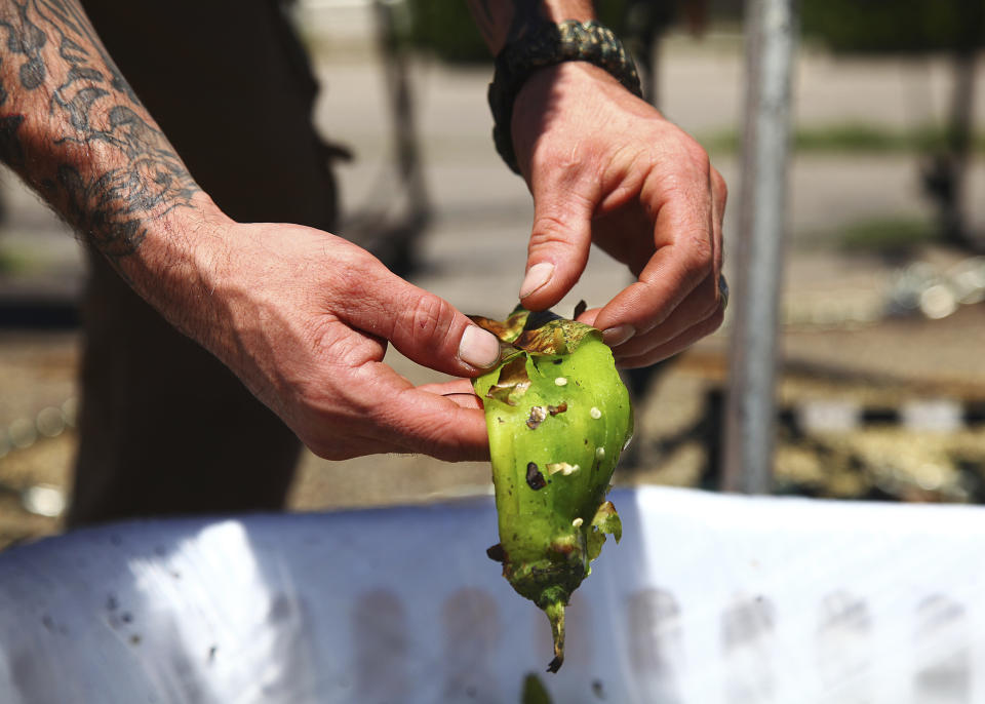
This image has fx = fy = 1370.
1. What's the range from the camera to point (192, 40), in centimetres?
About 82.1 centimetres from the camera.
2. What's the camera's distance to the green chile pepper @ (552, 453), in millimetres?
Depth: 608 millimetres.
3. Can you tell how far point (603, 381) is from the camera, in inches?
Looks like 24.5 inches.
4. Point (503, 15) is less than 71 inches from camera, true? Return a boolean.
true
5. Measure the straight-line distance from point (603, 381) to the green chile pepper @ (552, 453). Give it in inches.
Roughly 1.7 inches in a straight line.
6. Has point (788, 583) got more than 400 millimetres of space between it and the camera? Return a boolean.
true
